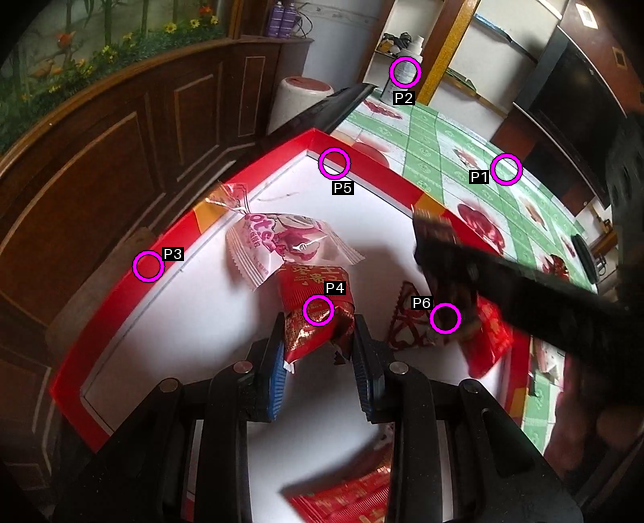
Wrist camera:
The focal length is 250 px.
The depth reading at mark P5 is 21 centimetres.
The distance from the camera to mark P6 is 11 centimetres.
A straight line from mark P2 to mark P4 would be 49 centimetres long.
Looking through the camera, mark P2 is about 35 centimetres away.
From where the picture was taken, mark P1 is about 44 centimetres away.
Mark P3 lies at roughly 10 centimetres from the camera.
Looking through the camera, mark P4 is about 10 centimetres away.
